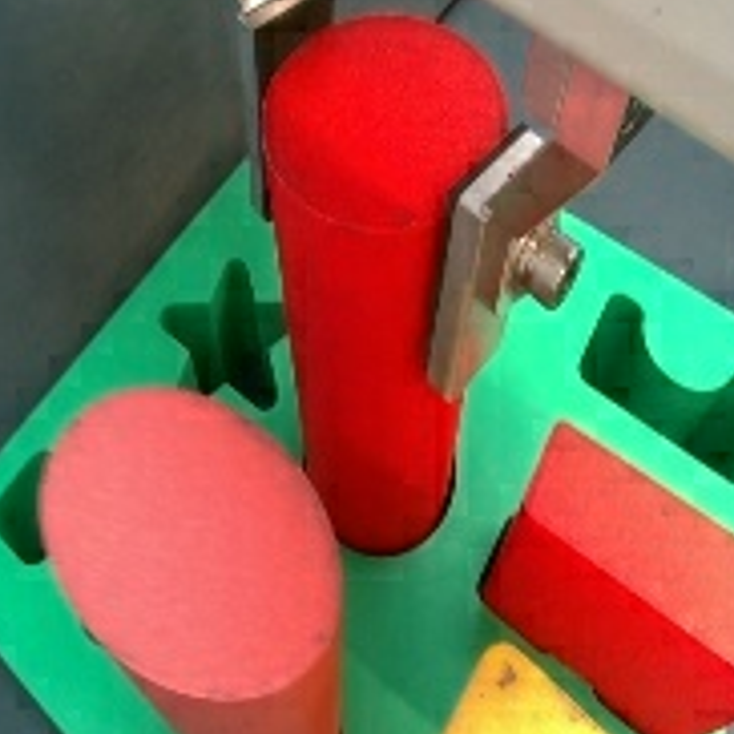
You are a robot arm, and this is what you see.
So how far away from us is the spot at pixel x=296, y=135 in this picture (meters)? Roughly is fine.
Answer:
0.12
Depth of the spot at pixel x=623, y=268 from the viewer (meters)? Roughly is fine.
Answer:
0.26
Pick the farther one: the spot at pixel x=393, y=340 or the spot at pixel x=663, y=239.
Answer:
spot at pixel x=663, y=239
